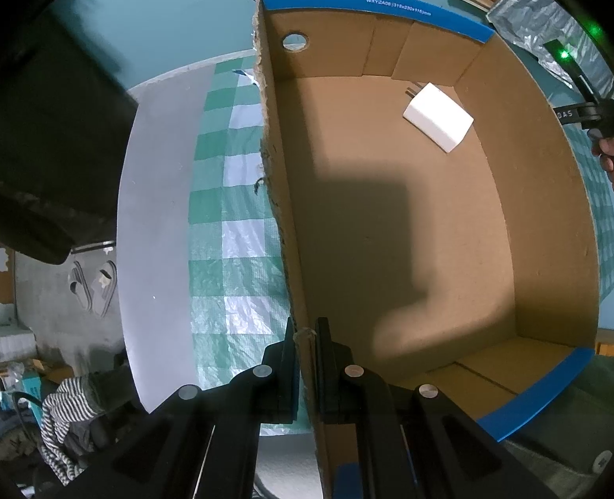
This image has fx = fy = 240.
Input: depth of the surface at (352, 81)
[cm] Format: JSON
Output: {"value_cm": 20.4}
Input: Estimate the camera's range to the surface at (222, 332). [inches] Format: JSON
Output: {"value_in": 6.9}
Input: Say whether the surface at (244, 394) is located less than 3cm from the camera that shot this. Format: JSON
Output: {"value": false}
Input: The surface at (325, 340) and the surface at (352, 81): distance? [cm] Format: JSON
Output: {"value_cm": 24.2}
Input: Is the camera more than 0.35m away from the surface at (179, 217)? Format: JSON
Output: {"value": false}
